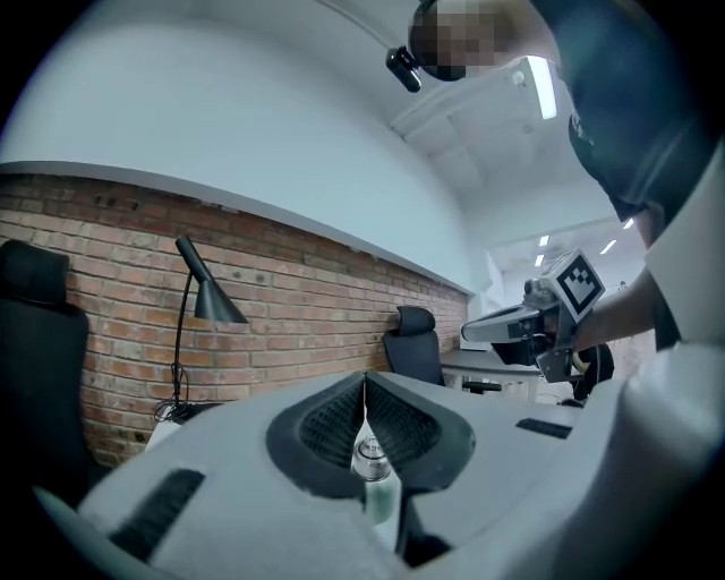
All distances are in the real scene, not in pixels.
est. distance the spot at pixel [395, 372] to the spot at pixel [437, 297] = 0.976 m
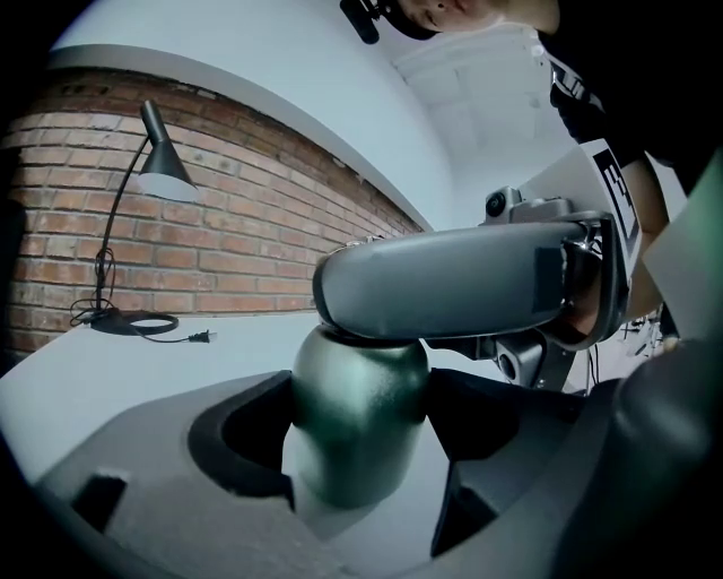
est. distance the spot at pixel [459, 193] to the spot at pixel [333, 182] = 2.425 m
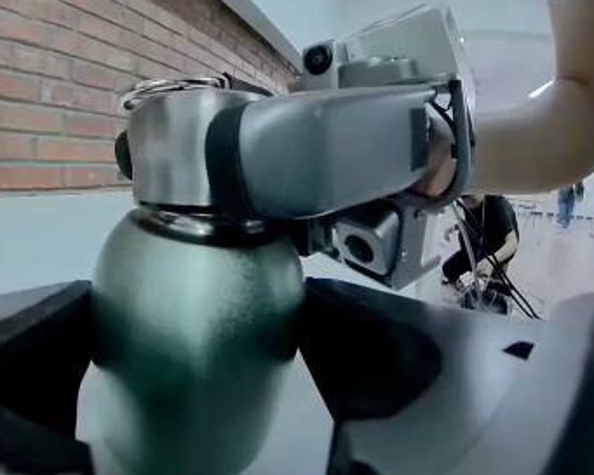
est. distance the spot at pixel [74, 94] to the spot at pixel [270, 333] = 0.595 m
